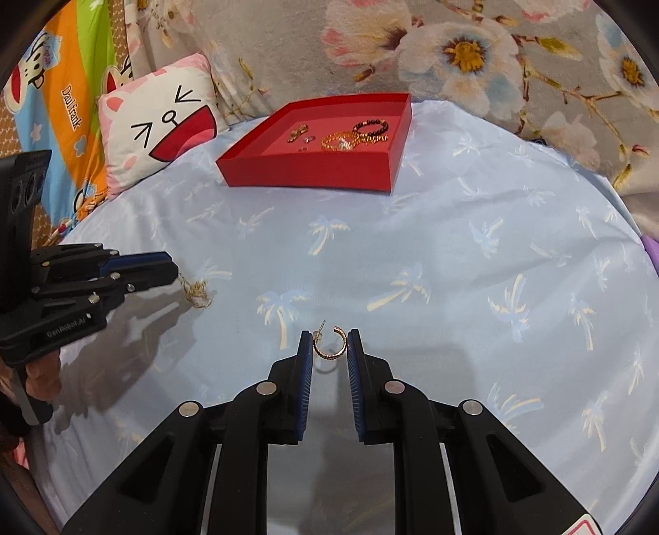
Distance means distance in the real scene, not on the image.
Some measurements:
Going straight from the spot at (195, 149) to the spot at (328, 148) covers 14 inches.
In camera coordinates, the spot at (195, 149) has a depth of 19 inches.
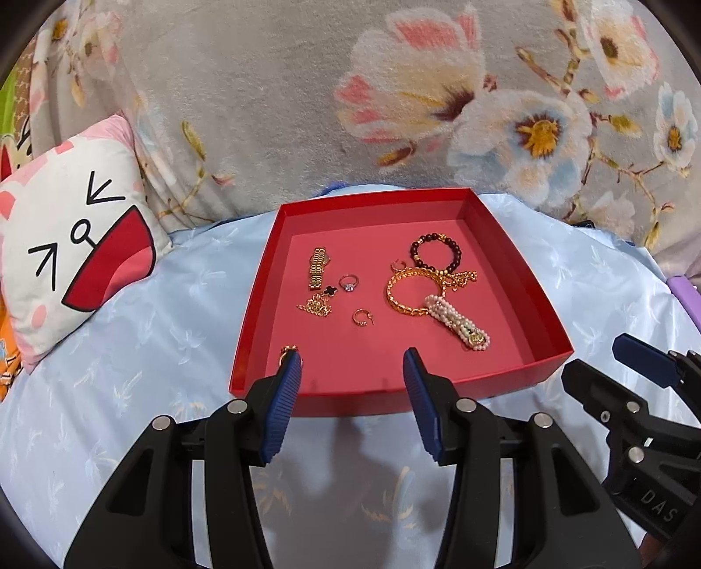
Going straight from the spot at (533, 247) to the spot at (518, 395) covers 7 inches.
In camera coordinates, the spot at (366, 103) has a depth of 10 inches.
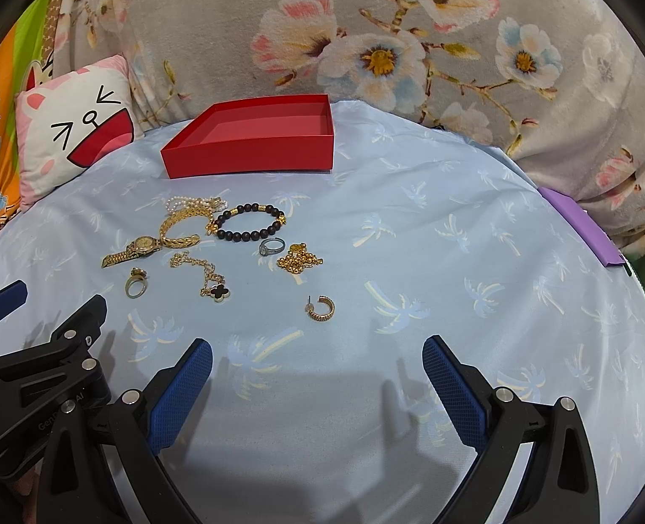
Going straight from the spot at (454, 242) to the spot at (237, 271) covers 8 inches.
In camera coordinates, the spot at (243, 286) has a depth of 7 inches.
